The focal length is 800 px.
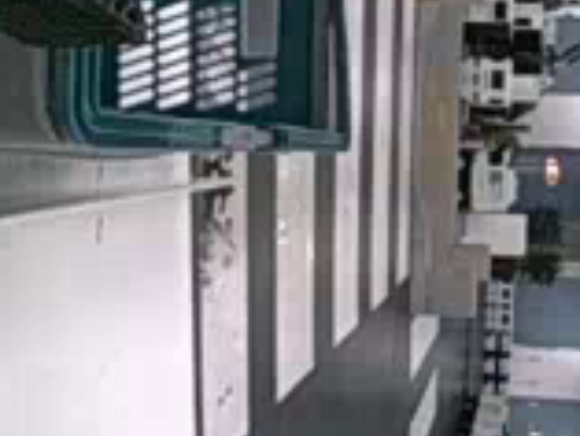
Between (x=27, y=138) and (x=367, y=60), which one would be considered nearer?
(x=27, y=138)

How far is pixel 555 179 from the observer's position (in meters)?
10.986

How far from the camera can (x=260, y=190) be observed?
3090mm

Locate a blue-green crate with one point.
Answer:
[293, 109]

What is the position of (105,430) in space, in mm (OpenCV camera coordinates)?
(-122, 145, 567)

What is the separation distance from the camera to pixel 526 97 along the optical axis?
937.0cm

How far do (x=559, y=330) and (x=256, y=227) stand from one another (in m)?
8.831

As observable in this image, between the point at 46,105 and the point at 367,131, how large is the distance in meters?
4.663

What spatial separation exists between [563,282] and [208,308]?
9206mm

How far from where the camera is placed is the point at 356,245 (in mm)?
4657

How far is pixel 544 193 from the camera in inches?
436.92

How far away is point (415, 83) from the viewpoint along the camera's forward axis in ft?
21.340

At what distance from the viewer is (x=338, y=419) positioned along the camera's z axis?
436.1 centimetres

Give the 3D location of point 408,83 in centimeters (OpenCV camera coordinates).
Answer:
(91.5, -102.4, 610.7)

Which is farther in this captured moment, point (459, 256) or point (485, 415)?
point (485, 415)

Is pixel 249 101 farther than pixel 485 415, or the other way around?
pixel 485 415

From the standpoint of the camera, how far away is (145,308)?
0.618 meters

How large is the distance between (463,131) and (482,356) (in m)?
3.872
